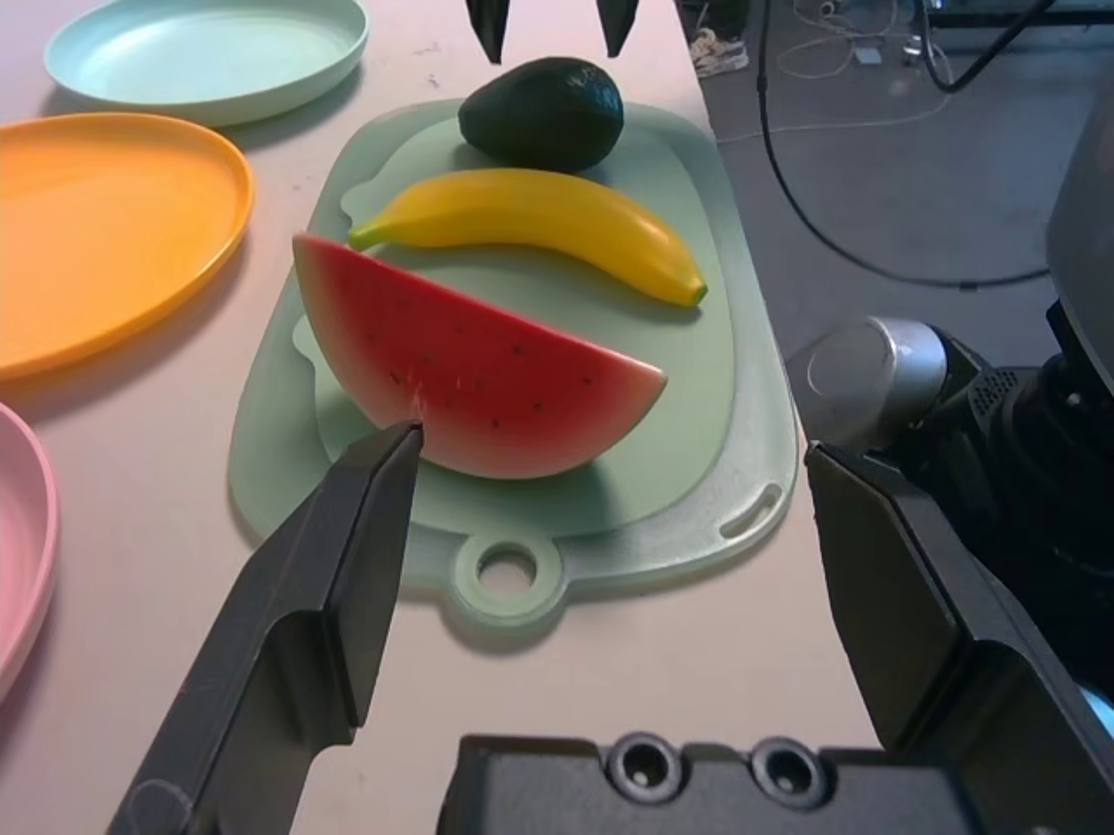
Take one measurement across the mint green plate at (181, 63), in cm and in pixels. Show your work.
Actual size: about 18.0 cm
Endpoints: (46, 63), (355, 63)
Apparent size = 355 - 46 = 309 px
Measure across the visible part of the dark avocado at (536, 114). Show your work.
Actual size: about 8.6 cm
Endpoints: (460, 114), (622, 114)
Apparent size = 622 - 460 = 162 px
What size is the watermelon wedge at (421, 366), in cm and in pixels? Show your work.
Actual size: about 10.6 cm
Endpoints: (312, 324), (615, 442)
Apparent size = sqrt((615 - 312)^2 + (442 - 324)^2) = 325 px
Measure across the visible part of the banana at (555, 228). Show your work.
Actual size: about 13.9 cm
Endpoints: (392, 200), (688, 251)
Apparent size = sqrt((688 - 392)^2 + (251 - 200)^2) = 300 px
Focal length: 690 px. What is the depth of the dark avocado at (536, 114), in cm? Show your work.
Depth = focal length * actual size / apparent size = 690 * 8.6 / 162 = 36.6 cm
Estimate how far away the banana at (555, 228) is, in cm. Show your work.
Depth = focal length * actual size / apparent size = 690 * 13.9 / 300 = 32.0 cm
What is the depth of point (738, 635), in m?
0.207
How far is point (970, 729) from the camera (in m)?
0.082
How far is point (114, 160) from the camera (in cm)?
36.7
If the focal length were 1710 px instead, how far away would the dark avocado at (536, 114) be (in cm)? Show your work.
Depth = focal length * actual size / apparent size = 1710 * 8.6 / 162 = 90.8 cm
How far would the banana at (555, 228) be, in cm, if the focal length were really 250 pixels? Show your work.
Depth = focal length * actual size / apparent size = 250 * 13.9 / 300 = 11.6 cm
